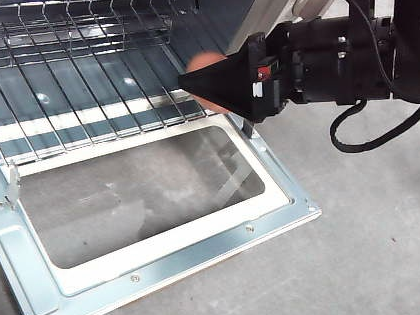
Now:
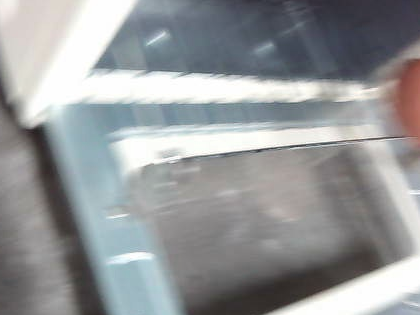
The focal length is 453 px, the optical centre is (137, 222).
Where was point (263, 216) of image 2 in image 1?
[142, 194]
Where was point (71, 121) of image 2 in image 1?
out of view
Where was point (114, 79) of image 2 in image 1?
out of view
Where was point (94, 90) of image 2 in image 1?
out of view
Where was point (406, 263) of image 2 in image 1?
[248, 200]
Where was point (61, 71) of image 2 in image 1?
out of view
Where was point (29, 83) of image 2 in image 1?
out of view
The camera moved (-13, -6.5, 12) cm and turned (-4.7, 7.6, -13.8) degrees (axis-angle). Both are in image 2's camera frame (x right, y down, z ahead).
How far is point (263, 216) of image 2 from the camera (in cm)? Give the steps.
In image 1: (142, 194)
Lens distortion: small
With the camera's turn undone = (142, 194) rotated by (4.7, -7.6, 13.8) degrees = (93, 151)
Parallax in x = 93 − 263 = -170 px
Pixels from centre = 93 − 137 = -44 px
Depth = (focal length × move right − pixels from centre × move ahead) ÷ parallax = (453 × (-13) − (-44) × 12) ÷ (-170) = (-5889 − (-528)) ÷ (-170) = -5361 ÷ (-170) = 31.5 cm
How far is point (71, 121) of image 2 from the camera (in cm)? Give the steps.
In image 1: out of view, so can't triangulate
Depth by eye ≈ 21.9 cm
